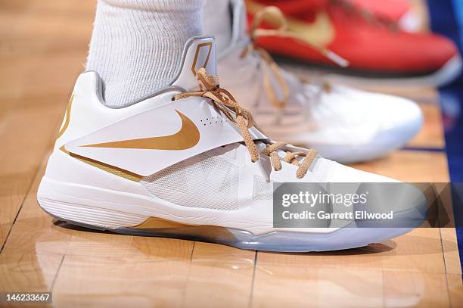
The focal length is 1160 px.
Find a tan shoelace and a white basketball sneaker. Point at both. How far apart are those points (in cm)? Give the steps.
Tan shoelace: pixel (246, 125), depth ≈ 101.5 cm
White basketball sneaker: pixel (185, 167), depth ≈ 101.0 cm
Gap across the image ≈ 6.4 cm
Depth gap = 101.5 - 101.0 = 0.5 cm
Straight-line distance = √(gap across the image² + depth gap²) = √(6.4² + 0.5²) = 6.4 cm
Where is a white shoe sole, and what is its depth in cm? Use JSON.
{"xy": [137, 213], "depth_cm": 102.4}
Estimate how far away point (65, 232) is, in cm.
105.1
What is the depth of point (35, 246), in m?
1.030
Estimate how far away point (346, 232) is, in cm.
100.2
